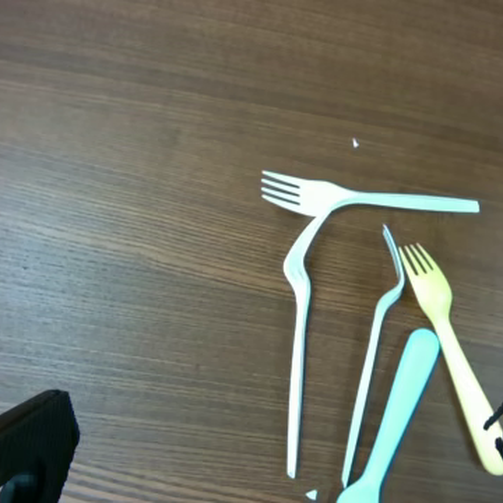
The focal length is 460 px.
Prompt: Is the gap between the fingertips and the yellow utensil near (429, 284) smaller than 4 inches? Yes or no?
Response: no

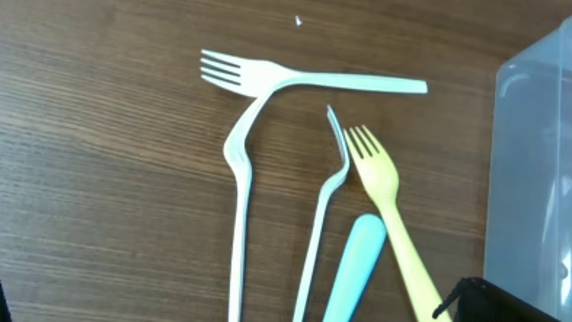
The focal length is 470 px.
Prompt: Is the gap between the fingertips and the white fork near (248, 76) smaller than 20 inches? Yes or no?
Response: yes

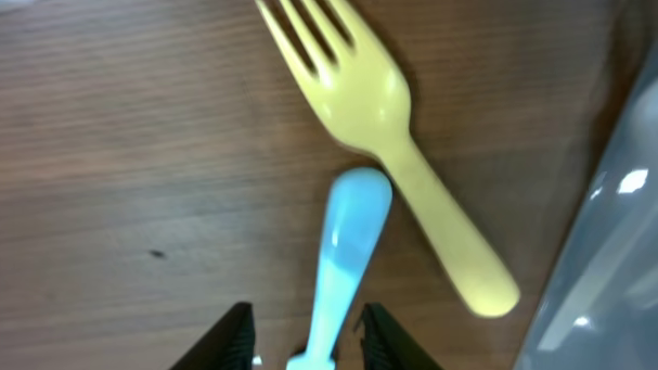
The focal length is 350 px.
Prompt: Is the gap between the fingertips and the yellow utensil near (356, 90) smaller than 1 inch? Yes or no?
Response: no

